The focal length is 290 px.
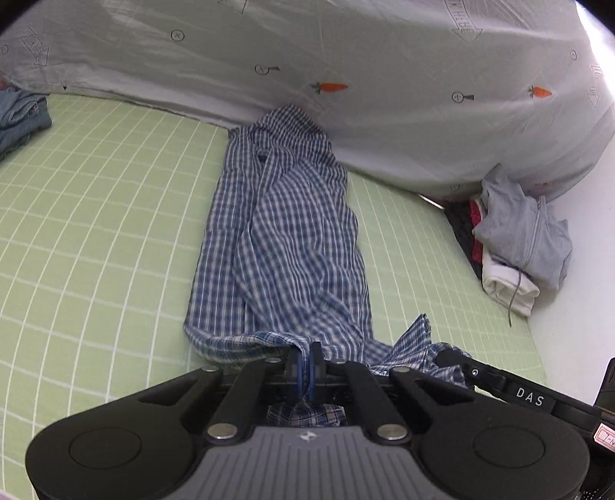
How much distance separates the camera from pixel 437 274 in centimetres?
54.0

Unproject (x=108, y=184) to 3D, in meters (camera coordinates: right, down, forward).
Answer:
(-0.272, -0.130, 0.306)

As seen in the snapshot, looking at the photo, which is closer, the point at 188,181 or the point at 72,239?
the point at 72,239

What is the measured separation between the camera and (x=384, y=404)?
2.80 inches

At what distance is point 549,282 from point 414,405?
746 mm

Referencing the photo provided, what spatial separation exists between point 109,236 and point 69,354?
0.145 meters

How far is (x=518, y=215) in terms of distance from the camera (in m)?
0.555

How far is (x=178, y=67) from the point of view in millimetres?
413

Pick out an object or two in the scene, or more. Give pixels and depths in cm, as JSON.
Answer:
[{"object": "green grid sheet", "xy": [96, 215], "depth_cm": 27.5}, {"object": "grey zip jacket", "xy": [527, 227], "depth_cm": 54.0}]

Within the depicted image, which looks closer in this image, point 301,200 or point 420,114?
point 301,200

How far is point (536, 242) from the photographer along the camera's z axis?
53.8 centimetres

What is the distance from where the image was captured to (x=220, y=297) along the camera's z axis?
0.283 meters

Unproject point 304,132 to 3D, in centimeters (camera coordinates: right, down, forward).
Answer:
(-0.6, -31.1, 54.8)

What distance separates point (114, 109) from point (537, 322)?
1200mm

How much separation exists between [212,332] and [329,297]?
12.6 centimetres

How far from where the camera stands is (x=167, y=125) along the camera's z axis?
0.434m

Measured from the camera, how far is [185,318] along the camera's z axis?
0.875ft

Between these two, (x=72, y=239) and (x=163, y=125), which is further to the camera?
(x=163, y=125)
